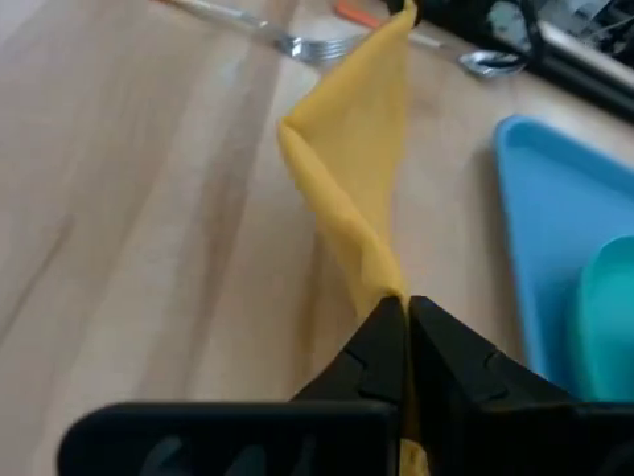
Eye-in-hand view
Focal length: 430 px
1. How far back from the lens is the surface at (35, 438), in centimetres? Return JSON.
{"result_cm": 16}
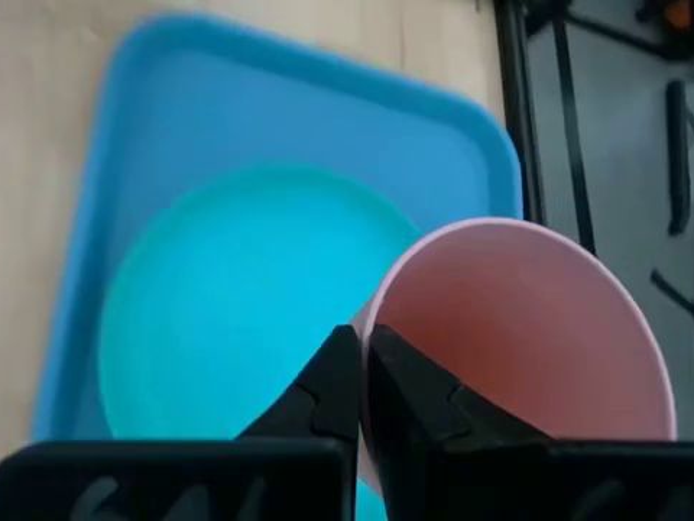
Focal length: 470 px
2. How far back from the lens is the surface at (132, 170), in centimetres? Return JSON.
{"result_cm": 32}
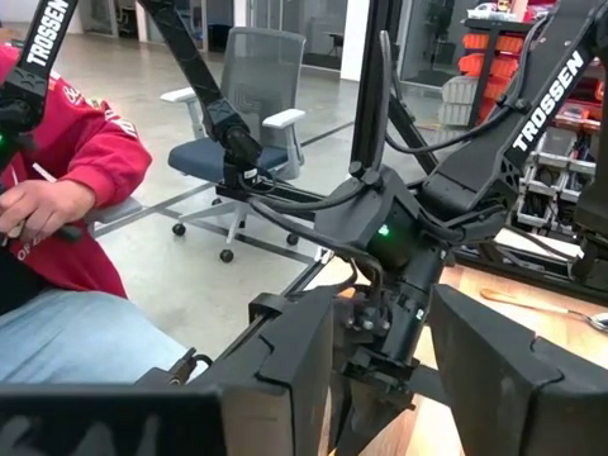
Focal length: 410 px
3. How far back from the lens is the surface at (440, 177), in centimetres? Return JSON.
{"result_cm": 33}
